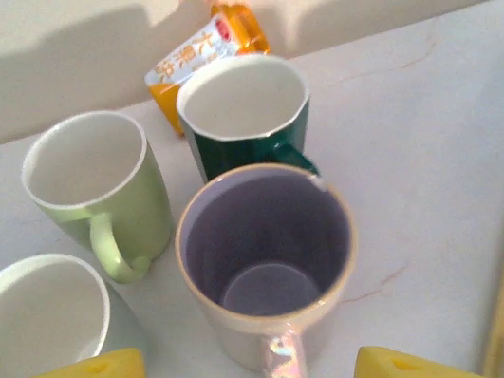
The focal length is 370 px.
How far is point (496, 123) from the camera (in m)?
0.35
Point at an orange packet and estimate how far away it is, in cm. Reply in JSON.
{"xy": [205, 47], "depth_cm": 33.2}
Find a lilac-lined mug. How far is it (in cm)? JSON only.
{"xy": [265, 256], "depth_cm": 27.5}
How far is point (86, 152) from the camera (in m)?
0.26
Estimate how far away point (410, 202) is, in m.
0.31
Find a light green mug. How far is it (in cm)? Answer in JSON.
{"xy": [95, 185], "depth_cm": 27.7}
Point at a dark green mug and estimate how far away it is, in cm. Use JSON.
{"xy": [243, 103], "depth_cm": 24.7}
